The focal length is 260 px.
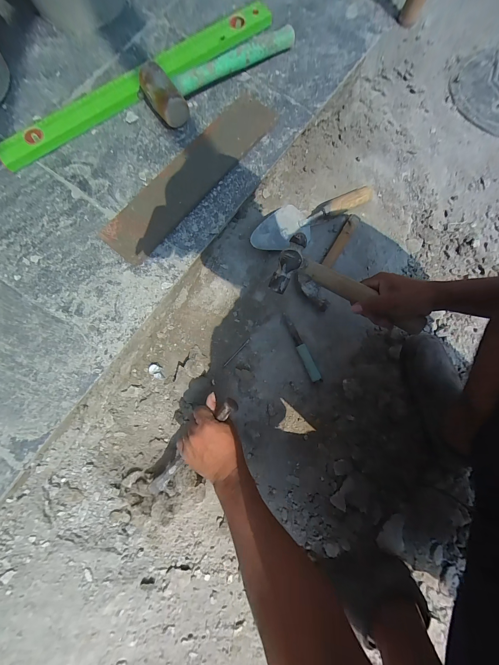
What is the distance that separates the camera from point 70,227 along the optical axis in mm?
461

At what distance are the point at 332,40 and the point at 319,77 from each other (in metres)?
0.11

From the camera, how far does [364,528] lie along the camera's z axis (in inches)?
19.20

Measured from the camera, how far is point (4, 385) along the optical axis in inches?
16.16

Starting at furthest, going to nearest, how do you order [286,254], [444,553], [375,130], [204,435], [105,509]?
[375,130] → [444,553] → [105,509] → [286,254] → [204,435]

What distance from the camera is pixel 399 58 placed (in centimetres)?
79.1

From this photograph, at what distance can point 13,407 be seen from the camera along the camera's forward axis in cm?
40.5

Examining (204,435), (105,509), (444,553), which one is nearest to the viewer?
(204,435)

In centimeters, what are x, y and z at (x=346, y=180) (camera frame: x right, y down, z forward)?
(22.9, -36.0, 60.4)

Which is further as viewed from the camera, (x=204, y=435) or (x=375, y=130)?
(x=375, y=130)

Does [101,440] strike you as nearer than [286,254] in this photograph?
No

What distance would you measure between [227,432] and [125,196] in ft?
1.50

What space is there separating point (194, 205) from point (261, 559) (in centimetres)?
52.7

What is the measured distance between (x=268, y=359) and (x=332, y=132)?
573mm

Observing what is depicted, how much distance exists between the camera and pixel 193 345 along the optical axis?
528 millimetres

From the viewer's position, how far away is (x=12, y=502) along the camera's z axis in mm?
409

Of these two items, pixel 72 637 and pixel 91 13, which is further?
pixel 91 13

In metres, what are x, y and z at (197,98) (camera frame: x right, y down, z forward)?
(-0.105, -0.470, 0.514)

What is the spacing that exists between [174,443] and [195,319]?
245 millimetres

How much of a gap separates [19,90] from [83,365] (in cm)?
58.7

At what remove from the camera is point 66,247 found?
0.45 meters

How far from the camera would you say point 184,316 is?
0.53 m

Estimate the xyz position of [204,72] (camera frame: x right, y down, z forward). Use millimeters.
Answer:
(-87, -503, 496)
